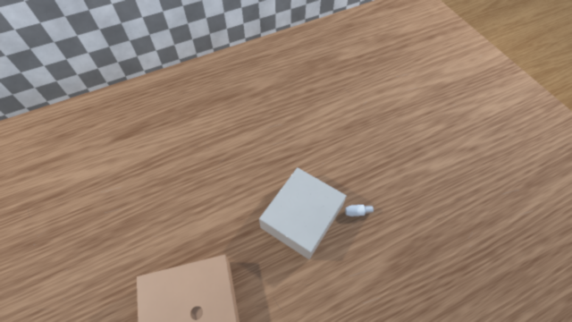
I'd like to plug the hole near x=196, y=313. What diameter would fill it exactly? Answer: About 0.6 inches.
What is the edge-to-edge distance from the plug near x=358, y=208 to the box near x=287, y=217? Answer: About 0.2 inches.
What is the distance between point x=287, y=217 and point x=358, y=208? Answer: About 4.3 inches.
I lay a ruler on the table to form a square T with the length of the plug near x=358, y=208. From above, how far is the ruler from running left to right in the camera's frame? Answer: About 85 degrees.
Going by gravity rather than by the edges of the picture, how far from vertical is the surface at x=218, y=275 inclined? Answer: About 90 degrees.
